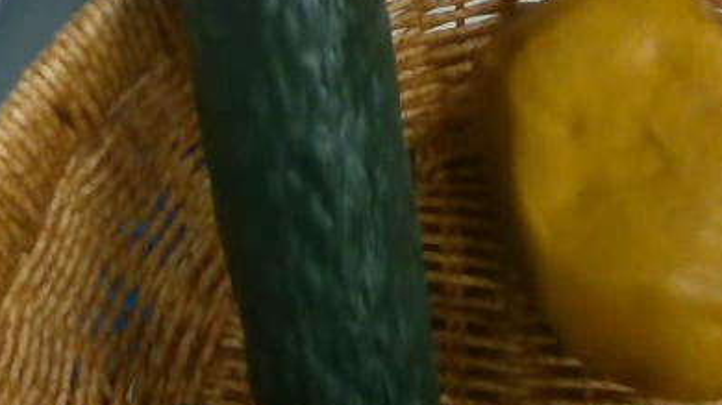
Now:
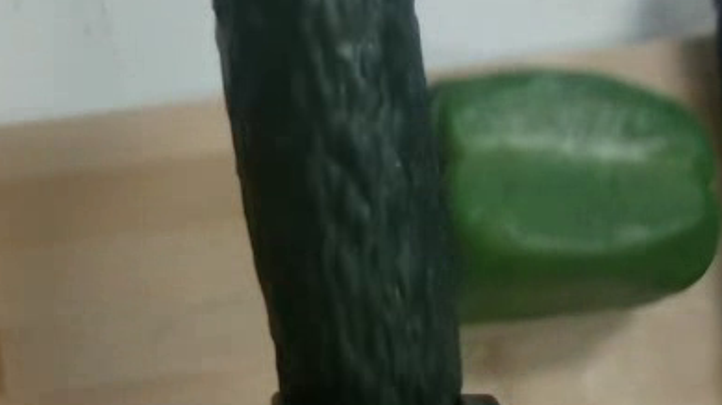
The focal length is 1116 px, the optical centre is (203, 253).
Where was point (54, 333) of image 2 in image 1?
out of view
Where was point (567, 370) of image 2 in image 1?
out of view
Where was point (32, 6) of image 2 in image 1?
out of view
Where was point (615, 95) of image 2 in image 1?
out of view
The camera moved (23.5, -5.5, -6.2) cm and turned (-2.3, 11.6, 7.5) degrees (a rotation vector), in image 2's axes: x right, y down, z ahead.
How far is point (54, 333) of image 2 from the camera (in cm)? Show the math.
In image 1: out of view, so can't triangulate
Depth by eye ≈ 33.2 cm
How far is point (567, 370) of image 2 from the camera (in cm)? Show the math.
In image 1: out of view, so can't triangulate
Depth by eye ≈ 32.3 cm
